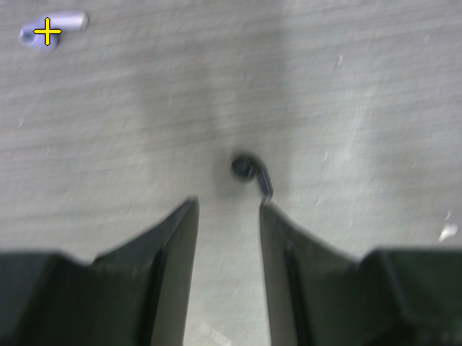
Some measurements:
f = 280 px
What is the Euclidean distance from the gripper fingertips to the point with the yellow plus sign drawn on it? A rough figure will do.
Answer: 0.13 m
